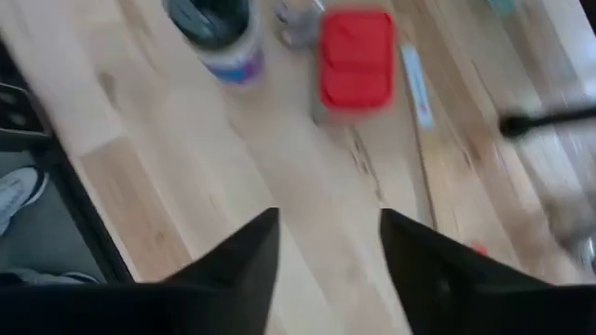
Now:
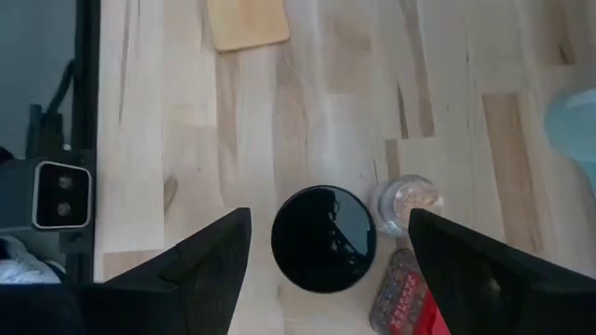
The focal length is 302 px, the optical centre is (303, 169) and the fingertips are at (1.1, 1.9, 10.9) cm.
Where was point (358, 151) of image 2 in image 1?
out of view
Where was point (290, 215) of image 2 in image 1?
out of view
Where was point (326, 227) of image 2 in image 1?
out of view
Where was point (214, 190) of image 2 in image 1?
[148, 74]
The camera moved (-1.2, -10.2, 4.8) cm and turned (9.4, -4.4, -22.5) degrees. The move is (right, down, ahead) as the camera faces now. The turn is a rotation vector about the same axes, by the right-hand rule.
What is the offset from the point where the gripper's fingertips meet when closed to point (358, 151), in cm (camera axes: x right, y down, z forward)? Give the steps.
In image 1: out of view, so can't triangulate
Depth by eye ≈ 24.4 cm
Right of the camera = (x - centre x) * depth / focal length = (358 - 303) * 24.4 / 302 = 4.4 cm
Down from the camera = (y - centre y) * depth / focal length = (151 - 169) * 24.4 / 302 = -1.5 cm
Offset = (right, down, depth) - fingertips = (4.4, -1.5, 24.4) - (1.1, 1.9, 10.9) = (3.3, -3.4, 13.5) cm
Between the fingers? no
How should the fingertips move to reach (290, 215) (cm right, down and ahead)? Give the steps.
In image 1: out of view, so can't triangulate
Depth by eye ≈ 12.4 cm
Right of the camera = (x - centre x) * depth / focal length = (290 - 303) * 12.4 / 302 = -0.5 cm
Down from the camera = (y - centre y) * depth / focal length = (215 - 169) * 12.4 / 302 = 1.9 cm
Offset = (right, down, depth) - fingertips = (-0.5, 1.9, 12.4) - (1.1, 1.9, 10.9) = (-1.6, 0.0, 1.5) cm
Between the fingers? maybe
